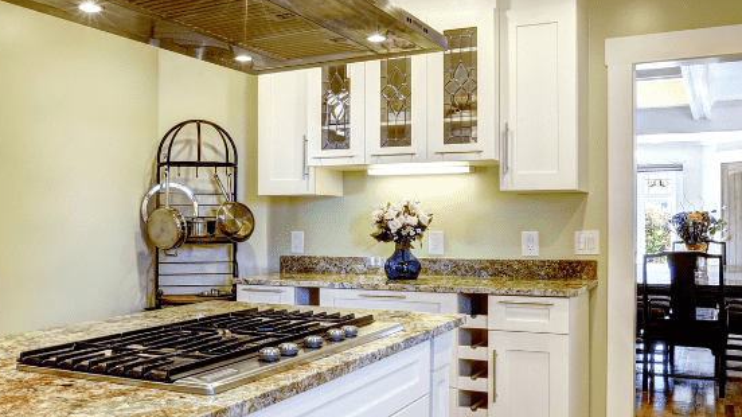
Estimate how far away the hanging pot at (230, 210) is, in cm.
403.9
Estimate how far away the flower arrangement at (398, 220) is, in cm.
374.6
